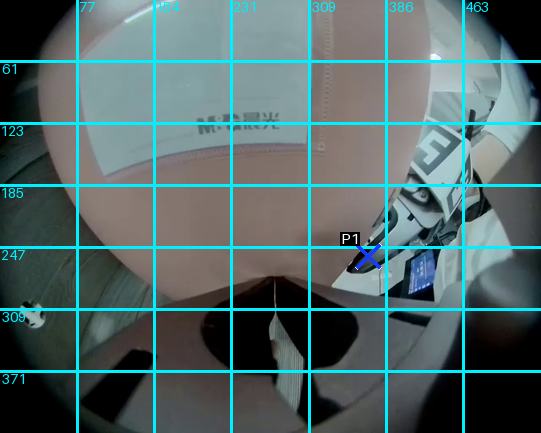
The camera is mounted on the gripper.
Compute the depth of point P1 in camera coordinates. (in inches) 4.4 inches
